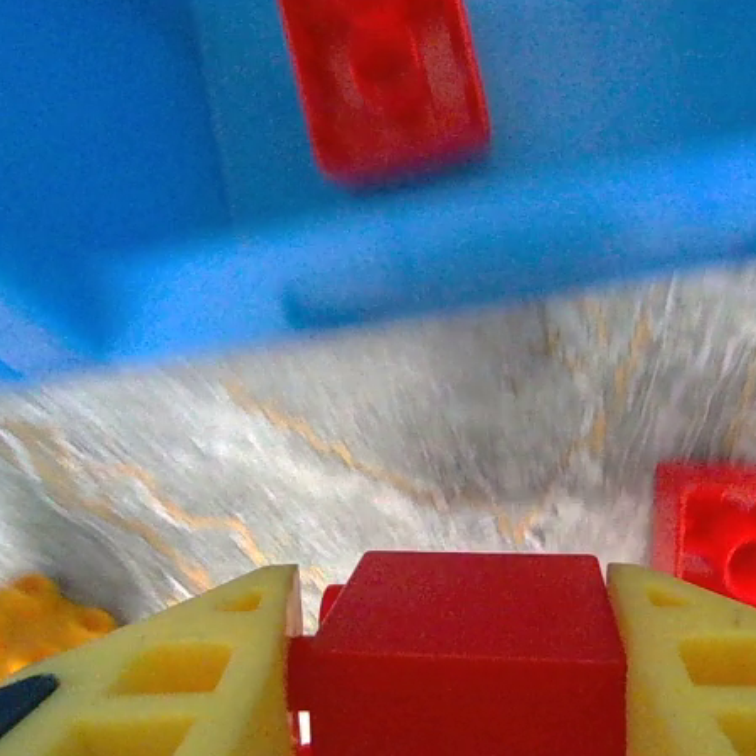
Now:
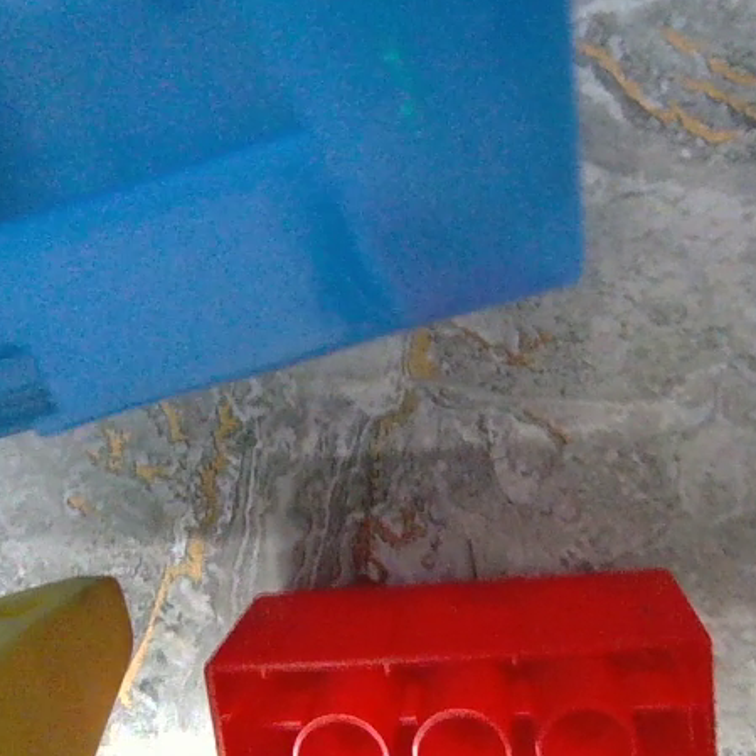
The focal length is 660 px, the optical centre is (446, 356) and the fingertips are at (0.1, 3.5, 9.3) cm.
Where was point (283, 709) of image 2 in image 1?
[716, 531]
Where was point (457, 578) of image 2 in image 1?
out of view
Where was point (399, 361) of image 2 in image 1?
out of view
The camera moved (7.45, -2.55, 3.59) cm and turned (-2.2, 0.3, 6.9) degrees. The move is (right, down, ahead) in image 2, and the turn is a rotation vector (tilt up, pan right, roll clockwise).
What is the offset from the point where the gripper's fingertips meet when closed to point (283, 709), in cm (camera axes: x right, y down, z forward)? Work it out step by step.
In image 1: (716, 531)
Lens distortion: small
With the camera's turn undone = (716, 531) rotated by (2.2, -0.3, -6.9) degrees = (727, 471)
Parallax in x = 727 - 283 = 444 px
Pixels from centre = 727 - 446 = 281 px
Depth = (focal length · move right - pixels from centre · move ahead) / parallax = (660 · 7.45 - 281 · 3.59) / 444 = (4917 - 1008.79) / 444 = 3908.21 / 444 = 8.8 cm
Right of the camera = (x - centre x) · depth / focal length = (283 - 446) · 8.8 / 660 = -2.2 cm
Down from the camera = (y - centre y) · depth / focal length = (709 - 356) · 8.8 / 660 = 4.7 cm
From the fingertips = (right, down, depth) - fingertips = (-2.2, 4.7, 8.8) - (0.1, 3.5, 9.3) = (-2.3, 1.2, -0.5) cm
If I closed now, would that point be between the fingertips? maybe
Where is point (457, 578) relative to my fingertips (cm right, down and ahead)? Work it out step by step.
In image 1: out of view, so can't triangulate
Estimated depth ≈ 10.5 cm
Right of the camera = (x - centre x) · depth / focal length = (457 - 446) · 10.5 / 660 = 0.2 cm
Down from the camera = (y - centre y) · depth / focal length = (578 - 356) · 10.5 / 660 = 3.5 cm
From the fingertips = (right, down, depth) - fingertips = (0.2, 3.5, 10.5) - (0.1, 3.5, 9.3) = (0.1, 0.0, 1.2) cm
If I closed now, would that point be between the fingertips? maybe
